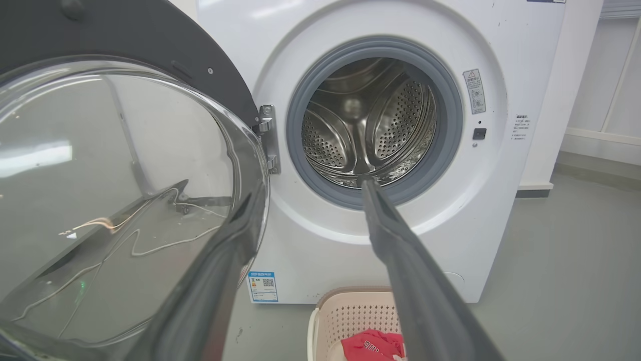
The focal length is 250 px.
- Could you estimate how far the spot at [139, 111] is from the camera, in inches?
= 9.7
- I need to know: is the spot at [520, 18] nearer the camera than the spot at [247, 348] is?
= yes
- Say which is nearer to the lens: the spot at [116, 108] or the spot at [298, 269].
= spot at [116, 108]
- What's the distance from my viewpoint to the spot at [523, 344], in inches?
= 22.0
